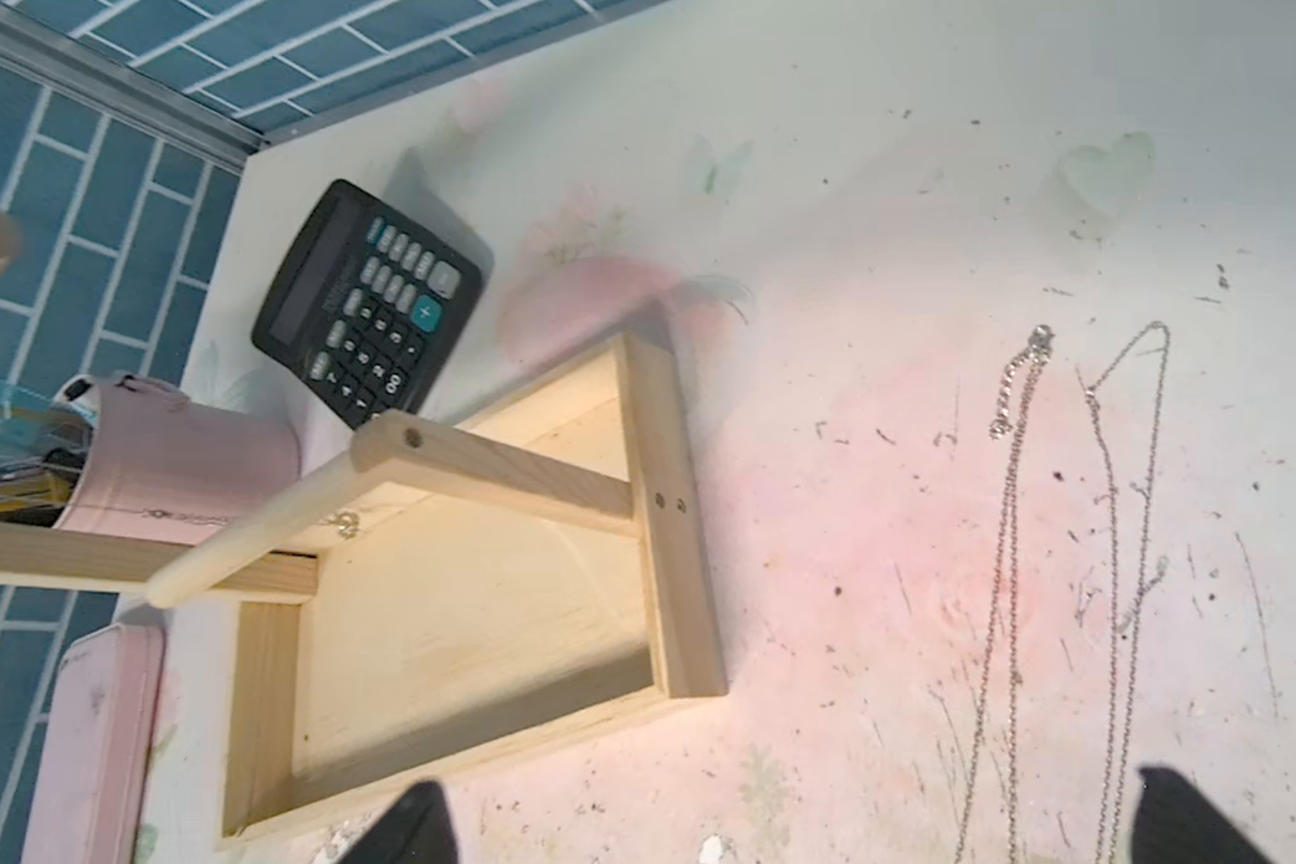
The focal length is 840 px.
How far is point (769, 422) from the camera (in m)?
0.375
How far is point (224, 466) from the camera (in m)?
0.516
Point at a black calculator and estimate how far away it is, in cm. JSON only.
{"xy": [374, 296], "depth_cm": 53.0}
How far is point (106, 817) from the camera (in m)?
0.523
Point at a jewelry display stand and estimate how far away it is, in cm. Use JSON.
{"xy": [465, 587], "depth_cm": 44.3}
